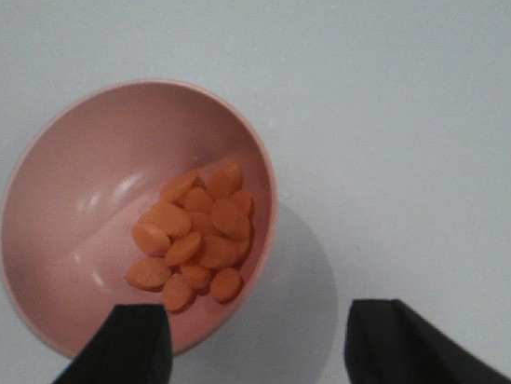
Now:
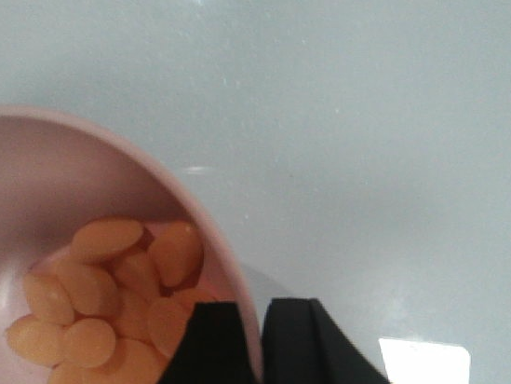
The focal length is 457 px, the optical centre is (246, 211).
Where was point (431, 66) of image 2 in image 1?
[338, 21]
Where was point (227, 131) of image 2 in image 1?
[208, 73]
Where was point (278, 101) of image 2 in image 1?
[242, 51]
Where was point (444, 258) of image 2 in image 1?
[361, 135]
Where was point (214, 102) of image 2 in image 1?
[199, 57]
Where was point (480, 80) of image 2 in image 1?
[370, 26]
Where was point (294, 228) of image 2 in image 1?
[257, 129]
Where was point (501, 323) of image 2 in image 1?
[405, 173]
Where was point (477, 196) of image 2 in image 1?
[378, 93]
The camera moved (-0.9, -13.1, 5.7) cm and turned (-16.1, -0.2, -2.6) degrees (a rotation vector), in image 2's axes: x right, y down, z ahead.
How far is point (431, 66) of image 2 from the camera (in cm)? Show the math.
Match in image 1: (338, 21)
Lens distortion: small
With the camera's turn undone = (338, 21) rotated by (16.1, 0.2, 2.6) degrees = (370, -149)
Shift in y = -149 - 66 = -215 px
Pixels from centre = -149 - 211 = -360 px
Depth = (focal length * move down - pixels from centre * move ahead) / shift = (457 * (-13.1) - (-360) * 5.7) / (-215) = (-5986.7 - (-2052)) / (-215) = -3934.7 / (-215) = 18.3 cm
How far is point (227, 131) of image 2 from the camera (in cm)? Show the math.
Match in image 1: (208, 73)
Lens distortion: small
With the camera's turn undone = (208, 73) rotated by (16.1, 0.2, 2.6) degrees = (215, -86)
Shift in y = -86 - 131 = -217 px
Pixels from centre = -86 - 211 = -297 px
Depth = (focal length * move down - pixels from centre * move ahead) / shift = (457 * (-13.1) - (-297) * 5.7) / (-217) = (-5986.7 - (-1692.9)) / (-217) = -4293.8 / (-217) = 19.8 cm
